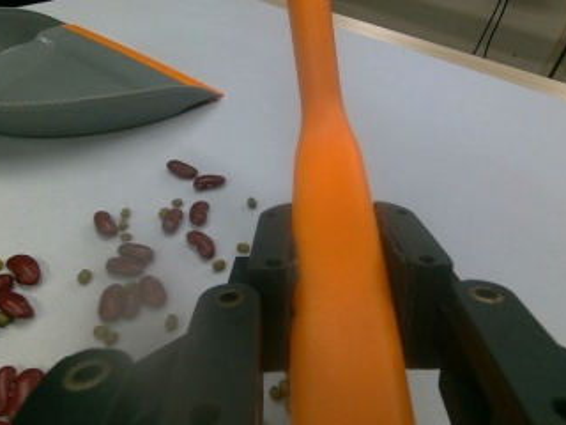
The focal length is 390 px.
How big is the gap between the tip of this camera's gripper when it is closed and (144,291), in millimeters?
82

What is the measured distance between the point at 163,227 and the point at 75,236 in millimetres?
38

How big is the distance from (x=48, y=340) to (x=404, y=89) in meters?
0.28

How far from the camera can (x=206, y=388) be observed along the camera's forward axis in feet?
0.17

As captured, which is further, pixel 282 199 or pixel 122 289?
pixel 282 199

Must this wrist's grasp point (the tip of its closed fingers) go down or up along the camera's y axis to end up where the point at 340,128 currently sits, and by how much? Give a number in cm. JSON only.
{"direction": "up", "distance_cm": 3.0}

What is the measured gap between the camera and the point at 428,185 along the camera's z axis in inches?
8.38

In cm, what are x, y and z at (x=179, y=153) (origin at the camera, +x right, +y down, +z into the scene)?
(-5.9, -3.4, 22.2)

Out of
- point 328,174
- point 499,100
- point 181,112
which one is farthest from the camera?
point 499,100

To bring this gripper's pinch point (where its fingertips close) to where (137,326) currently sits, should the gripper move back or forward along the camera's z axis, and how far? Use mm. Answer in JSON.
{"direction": "forward", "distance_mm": 31}

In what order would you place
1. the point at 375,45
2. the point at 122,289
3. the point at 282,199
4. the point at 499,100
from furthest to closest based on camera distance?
the point at 375,45 > the point at 499,100 > the point at 282,199 > the point at 122,289

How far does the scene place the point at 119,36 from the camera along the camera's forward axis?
0.34 m

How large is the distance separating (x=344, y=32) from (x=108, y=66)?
22.3cm

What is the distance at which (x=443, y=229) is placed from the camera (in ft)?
0.62

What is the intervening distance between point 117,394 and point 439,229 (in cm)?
16.8

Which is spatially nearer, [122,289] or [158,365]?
[158,365]

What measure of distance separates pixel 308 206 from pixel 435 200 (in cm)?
13.4

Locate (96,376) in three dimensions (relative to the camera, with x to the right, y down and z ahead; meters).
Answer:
(-0.028, 0.025, 0.059)

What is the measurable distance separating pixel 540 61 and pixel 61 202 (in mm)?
1432

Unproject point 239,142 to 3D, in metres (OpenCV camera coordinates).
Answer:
(-0.026, -0.042, 0.233)

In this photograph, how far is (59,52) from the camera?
0.992 feet

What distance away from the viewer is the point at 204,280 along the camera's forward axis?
0.16 meters

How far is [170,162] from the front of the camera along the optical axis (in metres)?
0.21

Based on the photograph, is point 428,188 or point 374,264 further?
point 428,188

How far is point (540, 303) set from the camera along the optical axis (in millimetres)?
159

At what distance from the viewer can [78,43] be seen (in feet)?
1.01

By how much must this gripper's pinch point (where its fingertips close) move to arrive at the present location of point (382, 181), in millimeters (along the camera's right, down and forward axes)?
(43, -26, 101)
